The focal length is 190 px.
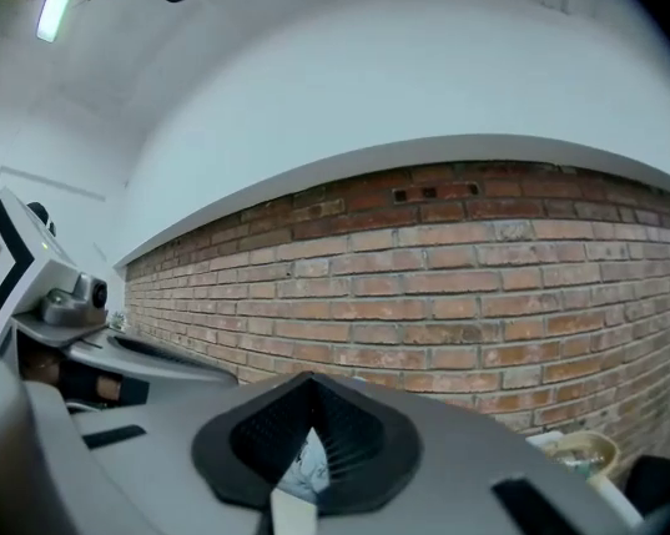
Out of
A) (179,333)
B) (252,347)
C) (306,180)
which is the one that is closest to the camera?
(306,180)

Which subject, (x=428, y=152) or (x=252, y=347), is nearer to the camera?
(x=428, y=152)

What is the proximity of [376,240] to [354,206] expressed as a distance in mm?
114

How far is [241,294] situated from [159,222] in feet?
2.00

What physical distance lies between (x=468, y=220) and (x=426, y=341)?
0.999 ft

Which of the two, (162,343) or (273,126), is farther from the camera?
(162,343)

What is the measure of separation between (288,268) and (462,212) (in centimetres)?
48.8

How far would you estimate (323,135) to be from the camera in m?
0.42

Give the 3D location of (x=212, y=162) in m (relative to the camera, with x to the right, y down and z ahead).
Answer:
(-0.438, -0.396, 0.569)

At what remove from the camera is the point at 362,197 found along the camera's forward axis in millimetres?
507

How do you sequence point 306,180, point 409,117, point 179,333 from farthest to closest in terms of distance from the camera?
point 179,333 → point 306,180 → point 409,117

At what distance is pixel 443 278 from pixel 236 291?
633 millimetres

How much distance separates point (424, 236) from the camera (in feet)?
1.44

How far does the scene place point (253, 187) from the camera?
1.588ft

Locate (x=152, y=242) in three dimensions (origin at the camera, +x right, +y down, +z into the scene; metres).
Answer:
(-0.966, -0.156, 0.752)

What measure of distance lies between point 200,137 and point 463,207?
1065mm

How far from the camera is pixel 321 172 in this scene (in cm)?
45.1

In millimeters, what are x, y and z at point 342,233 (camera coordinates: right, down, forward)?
(21, -92, 512)

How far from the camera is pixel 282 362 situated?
1.646 feet

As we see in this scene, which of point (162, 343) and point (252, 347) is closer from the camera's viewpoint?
point (252, 347)

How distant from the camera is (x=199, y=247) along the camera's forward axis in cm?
73.5

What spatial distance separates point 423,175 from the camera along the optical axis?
1.508 feet

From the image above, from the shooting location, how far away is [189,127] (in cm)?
76.1
